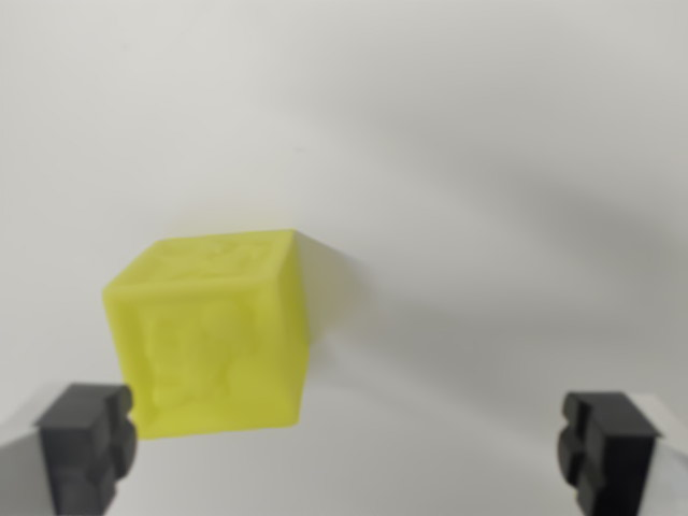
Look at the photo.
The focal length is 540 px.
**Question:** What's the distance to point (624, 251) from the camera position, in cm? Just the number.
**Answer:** 21.9

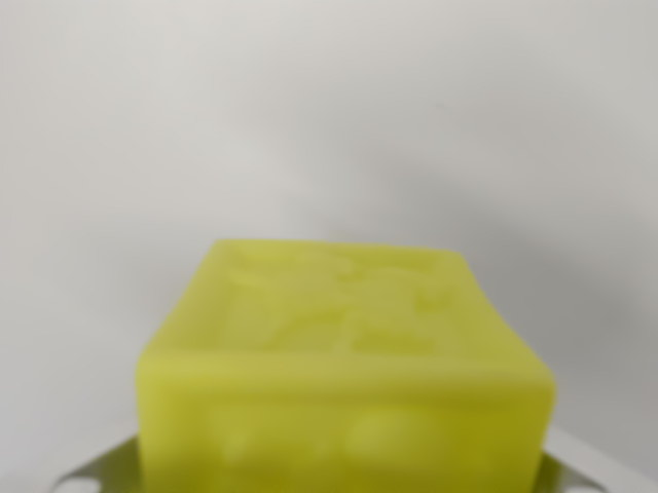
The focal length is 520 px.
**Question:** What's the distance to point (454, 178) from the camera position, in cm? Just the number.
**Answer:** 19.0

